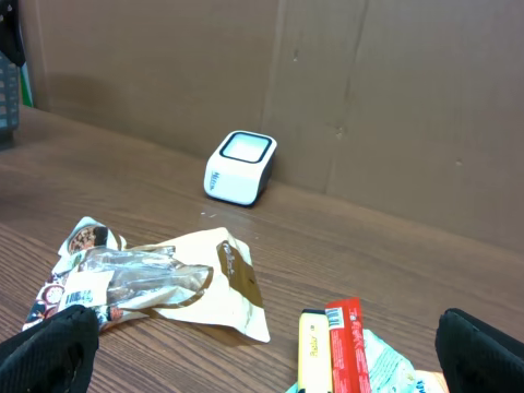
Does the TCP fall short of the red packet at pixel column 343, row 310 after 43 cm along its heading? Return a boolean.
false

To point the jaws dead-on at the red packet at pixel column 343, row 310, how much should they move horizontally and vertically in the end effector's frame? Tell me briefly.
Move 6.8 cm to the right and 16.2 cm down.

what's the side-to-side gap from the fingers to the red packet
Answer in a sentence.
Seen from the wrist camera, the red packet is offset from the fingertips by 6.8 cm to the right.

